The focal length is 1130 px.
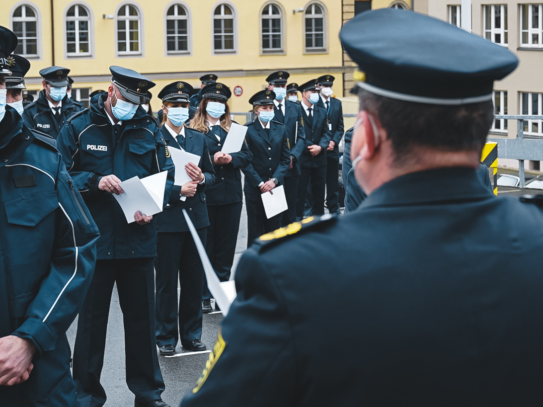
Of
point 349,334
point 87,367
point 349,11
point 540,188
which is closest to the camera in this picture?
point 349,334

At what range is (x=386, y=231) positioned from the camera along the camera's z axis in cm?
208

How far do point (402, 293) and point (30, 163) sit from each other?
272cm

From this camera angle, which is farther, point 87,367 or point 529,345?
point 87,367

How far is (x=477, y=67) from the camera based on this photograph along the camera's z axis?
2086 millimetres

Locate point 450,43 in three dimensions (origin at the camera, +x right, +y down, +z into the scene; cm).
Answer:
(34, -31, 215)

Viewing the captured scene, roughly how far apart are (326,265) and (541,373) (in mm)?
470

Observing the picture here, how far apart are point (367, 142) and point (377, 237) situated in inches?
8.6

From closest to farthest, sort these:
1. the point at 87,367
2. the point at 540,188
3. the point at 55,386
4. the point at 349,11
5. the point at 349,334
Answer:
the point at 349,334 → the point at 55,386 → the point at 87,367 → the point at 540,188 → the point at 349,11

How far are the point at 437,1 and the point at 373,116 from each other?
2069 inches

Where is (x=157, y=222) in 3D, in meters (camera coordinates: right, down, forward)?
(-1.03, 0.18, 10.20)

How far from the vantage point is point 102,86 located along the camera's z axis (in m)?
51.1

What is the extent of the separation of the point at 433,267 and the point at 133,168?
6.53 meters

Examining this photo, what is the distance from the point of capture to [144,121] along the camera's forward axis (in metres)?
8.48

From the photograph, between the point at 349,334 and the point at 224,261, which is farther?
the point at 224,261

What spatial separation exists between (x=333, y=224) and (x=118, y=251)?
6229 millimetres

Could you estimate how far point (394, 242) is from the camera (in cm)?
207

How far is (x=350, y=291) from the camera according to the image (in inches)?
79.7

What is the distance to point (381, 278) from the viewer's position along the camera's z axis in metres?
2.03

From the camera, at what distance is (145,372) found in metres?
8.36

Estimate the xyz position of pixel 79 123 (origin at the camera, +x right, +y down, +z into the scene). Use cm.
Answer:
(-143, -59, 845)

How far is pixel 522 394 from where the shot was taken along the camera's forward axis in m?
2.11
